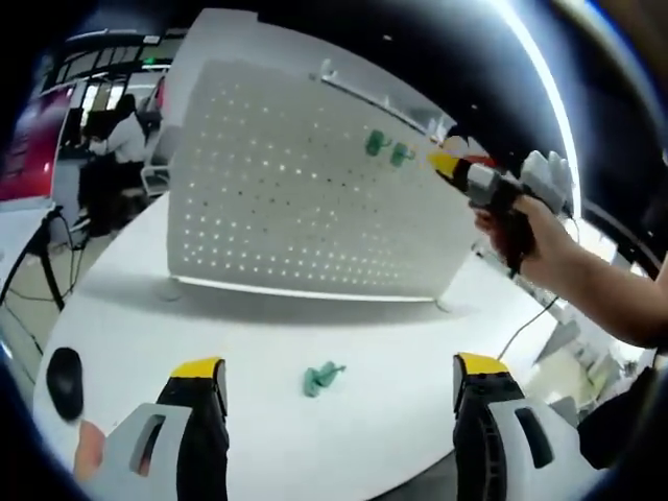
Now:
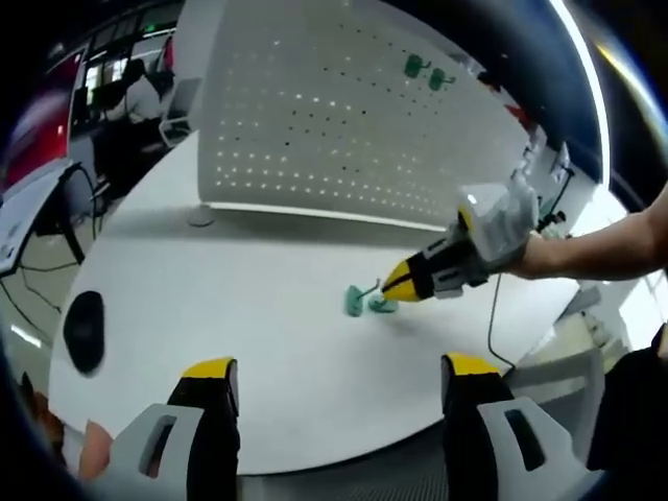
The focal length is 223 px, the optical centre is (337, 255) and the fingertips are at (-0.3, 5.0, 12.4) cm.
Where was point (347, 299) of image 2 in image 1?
[305, 381]
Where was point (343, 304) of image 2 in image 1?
[302, 386]
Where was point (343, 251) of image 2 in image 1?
[303, 332]
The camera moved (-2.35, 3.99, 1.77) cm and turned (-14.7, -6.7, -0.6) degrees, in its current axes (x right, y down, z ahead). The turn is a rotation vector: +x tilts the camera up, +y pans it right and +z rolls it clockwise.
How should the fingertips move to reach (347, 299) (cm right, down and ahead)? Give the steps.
In image 1: (305, 381)
Lens distortion: too large to triangulate
Depth: about 28.1 cm
Right of the camera = (x - centre x) * depth / focal length = (347 - 337) * 28.1 / 223 = 1.3 cm
Down from the camera = (y - centre y) * depth / focal length = (299 - 255) * 28.1 / 223 = 5.5 cm
Offset = (right, down, depth) - fingertips = (1.3, 5.5, 28.1) - (-0.3, 5.0, 12.4) = (1.6, 0.5, 15.7) cm
Would the fingertips close on that exact spot? no
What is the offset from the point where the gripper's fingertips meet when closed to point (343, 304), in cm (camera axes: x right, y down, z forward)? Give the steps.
In image 1: (302, 386)
Lens distortion: too large to triangulate
Depth: about 28.2 cm
Right of the camera = (x - centre x) * depth / focal length = (343 - 337) * 28.2 / 223 = 0.8 cm
Down from the camera = (y - centre y) * depth / focal length = (304 - 255) * 28.2 / 223 = 6.2 cm
Offset = (right, down, depth) - fingertips = (0.8, 6.2, 28.2) - (-0.3, 5.0, 12.4) = (1.1, 1.2, 15.8) cm
Would the fingertips close on that exact spot? no
